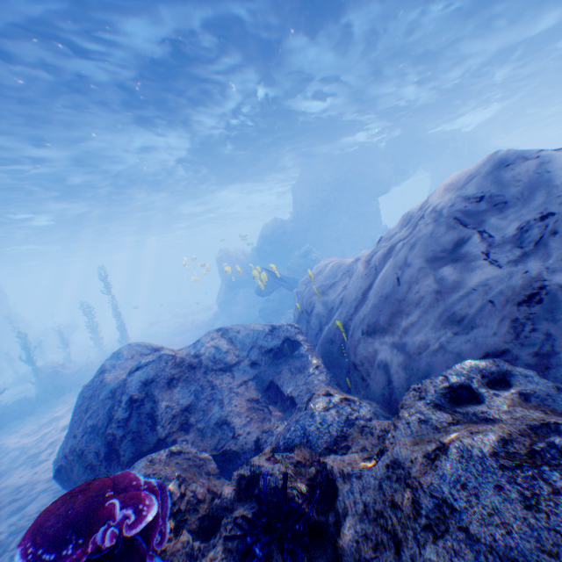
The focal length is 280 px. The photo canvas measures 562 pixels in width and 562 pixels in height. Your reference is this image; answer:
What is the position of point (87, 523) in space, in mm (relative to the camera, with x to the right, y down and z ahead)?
(-1153, 1445, 1673)

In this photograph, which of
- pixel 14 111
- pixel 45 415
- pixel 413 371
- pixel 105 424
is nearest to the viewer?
pixel 413 371

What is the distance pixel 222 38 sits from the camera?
973 cm

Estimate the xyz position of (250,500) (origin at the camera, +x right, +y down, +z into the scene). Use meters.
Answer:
(-0.25, 1.79, 2.28)

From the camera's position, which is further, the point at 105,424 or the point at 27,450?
the point at 27,450

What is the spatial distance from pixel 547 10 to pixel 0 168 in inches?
1072

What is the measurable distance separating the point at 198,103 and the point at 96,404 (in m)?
13.2

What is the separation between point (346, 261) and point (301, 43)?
8.94m

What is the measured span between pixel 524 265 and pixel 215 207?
3646cm

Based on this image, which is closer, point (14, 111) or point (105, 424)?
point (105, 424)

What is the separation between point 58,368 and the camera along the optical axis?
18.1 meters

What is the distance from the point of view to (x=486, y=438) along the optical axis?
1.61 m

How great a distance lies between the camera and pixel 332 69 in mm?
13102

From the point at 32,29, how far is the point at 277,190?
29.0 m

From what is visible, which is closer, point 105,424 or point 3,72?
point 105,424

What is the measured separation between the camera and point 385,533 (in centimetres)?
155

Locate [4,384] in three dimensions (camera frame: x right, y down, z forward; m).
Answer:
(-21.15, 7.90, 21.52)

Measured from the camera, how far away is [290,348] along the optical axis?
6055mm

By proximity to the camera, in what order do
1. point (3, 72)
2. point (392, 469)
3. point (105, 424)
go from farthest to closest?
point (3, 72), point (105, 424), point (392, 469)

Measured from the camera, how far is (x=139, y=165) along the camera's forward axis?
717 inches

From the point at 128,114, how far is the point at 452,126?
28.1 meters

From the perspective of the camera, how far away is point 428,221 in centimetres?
458

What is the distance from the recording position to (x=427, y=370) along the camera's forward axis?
319 centimetres
